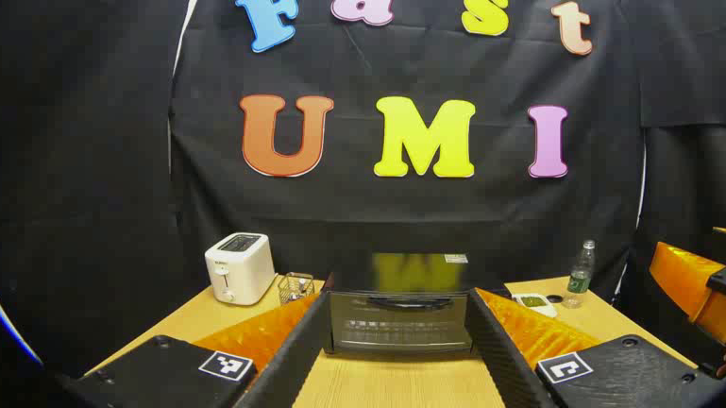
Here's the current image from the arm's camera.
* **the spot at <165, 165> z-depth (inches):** 33.5
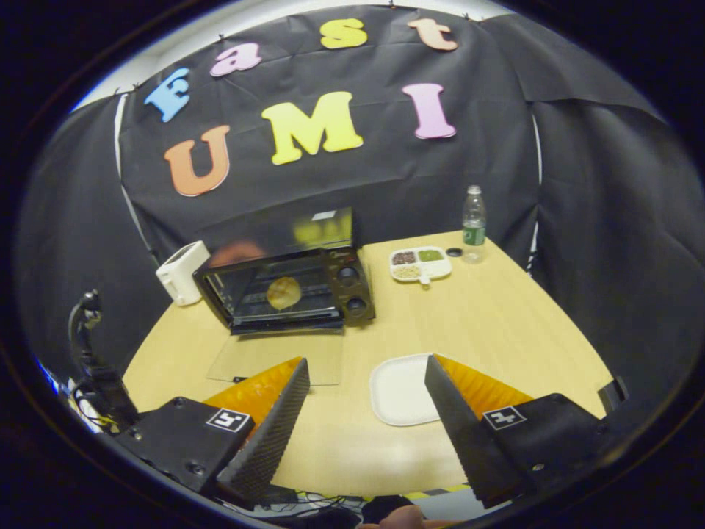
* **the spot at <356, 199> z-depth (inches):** 35.9
